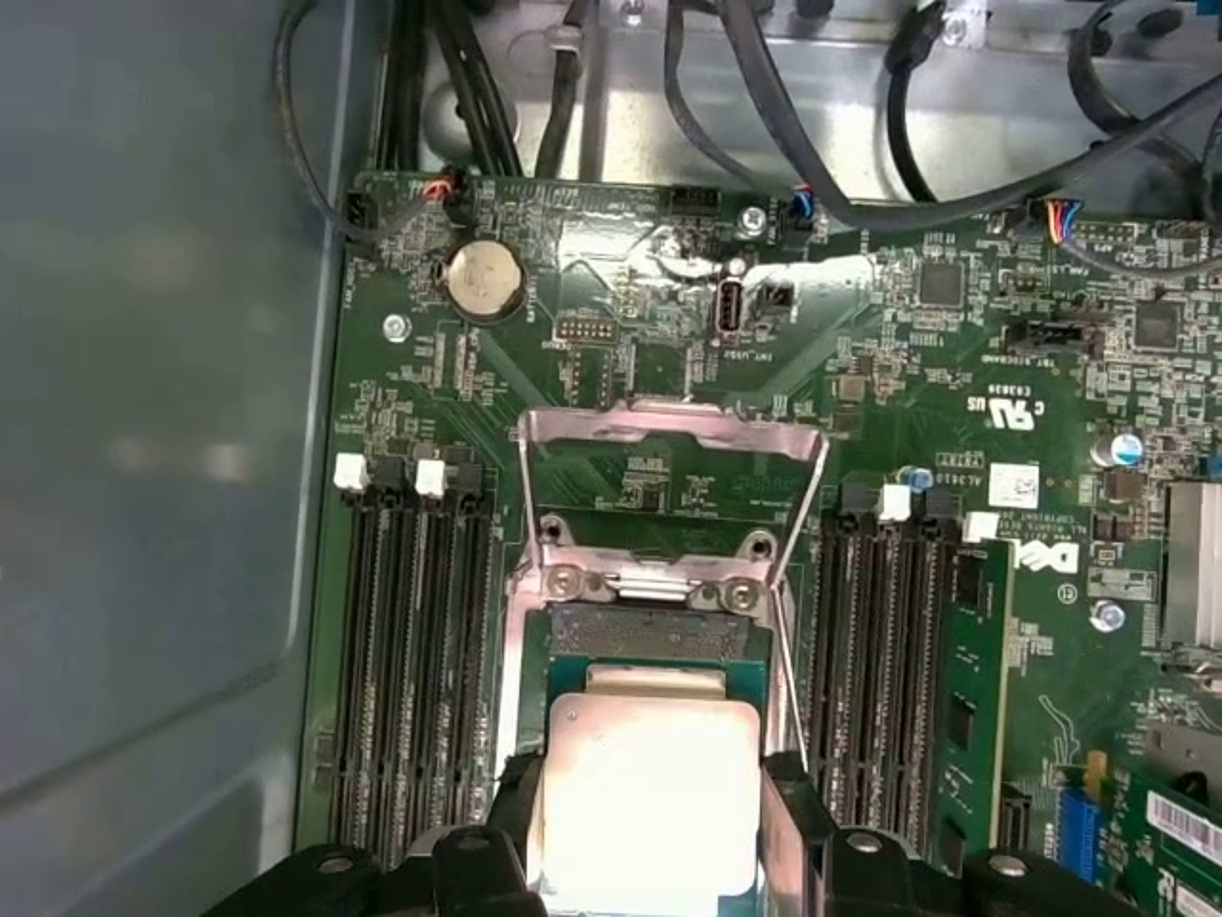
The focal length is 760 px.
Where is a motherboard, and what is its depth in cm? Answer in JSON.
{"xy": [1007, 400], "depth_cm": 20.1}
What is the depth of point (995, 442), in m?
0.201
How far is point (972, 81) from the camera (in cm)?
21.8
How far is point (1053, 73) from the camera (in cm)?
21.8
